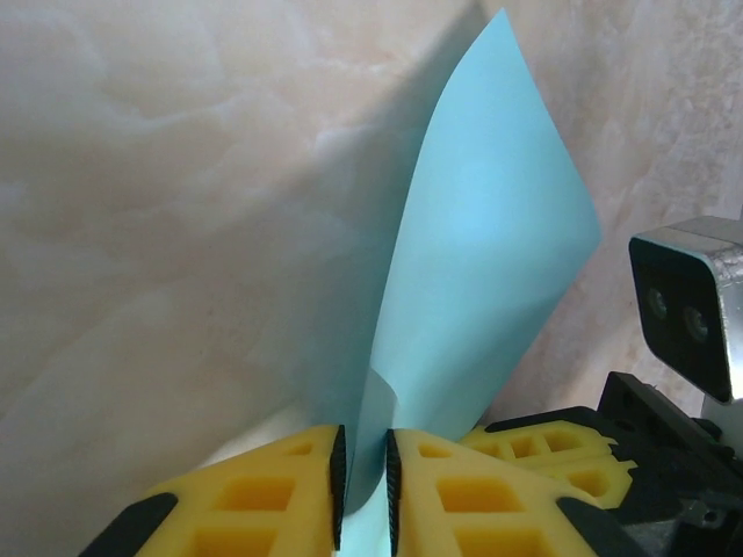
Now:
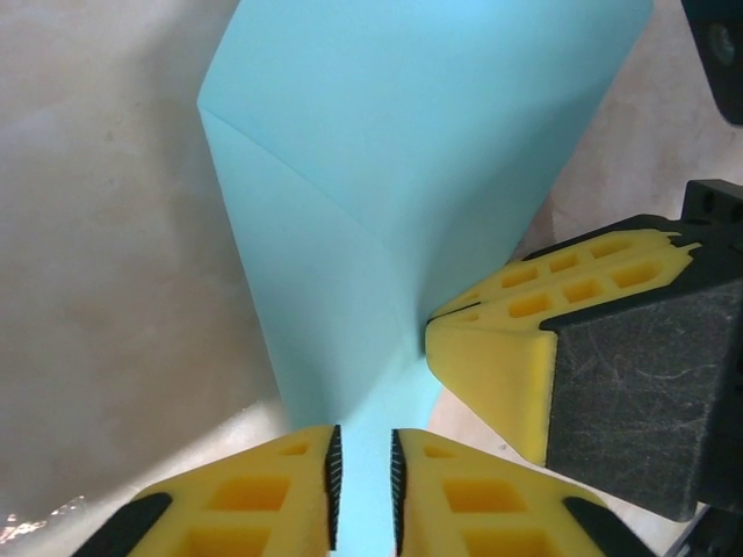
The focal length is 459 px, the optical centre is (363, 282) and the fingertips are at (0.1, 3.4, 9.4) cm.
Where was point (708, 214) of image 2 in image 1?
[627, 411]
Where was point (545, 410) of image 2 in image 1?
out of view
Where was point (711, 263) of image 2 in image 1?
[648, 490]
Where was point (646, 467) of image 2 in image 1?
out of view
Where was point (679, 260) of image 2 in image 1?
[622, 478]
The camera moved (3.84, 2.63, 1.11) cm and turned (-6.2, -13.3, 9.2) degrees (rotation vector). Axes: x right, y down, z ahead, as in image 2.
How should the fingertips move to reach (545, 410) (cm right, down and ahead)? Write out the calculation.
Match in image 1: out of view, so can't triangulate
Estimated depth ≈ 9.9 cm
Right of the camera = (x - centre x) * depth / focal length = (545 - 363) * 9.9 / 459 = 3.9 cm
Down from the camera = (y - centre y) * depth / focal length = (410 - 282) * 9.9 / 459 = 2.8 cm
From the fingertips = (right, down, depth) - fingertips = (3.9, 2.8, 9.9) - (0.1, 3.4, 9.4) = (3.8, -0.6, 0.5) cm
If I closed now, would that point be between the fingertips? maybe
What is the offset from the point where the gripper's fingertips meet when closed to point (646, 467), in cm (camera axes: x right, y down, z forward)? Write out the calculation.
Match in image 1: out of view, so can't triangulate
Estimated depth ≈ 9.8 cm
Right of the camera = (x - centre x) * depth / focal length = (646 - 363) * 9.8 / 459 = 6.0 cm
Down from the camera = (y - centre y) * depth / focal length = (467 - 282) * 9.8 / 459 = 3.9 cm
From the fingertips = (right, down, depth) - fingertips = (6.0, 3.9, 9.8) - (0.1, 3.4, 9.4) = (5.9, 0.5, 0.4) cm
If I closed now, would that point be between the fingertips? no
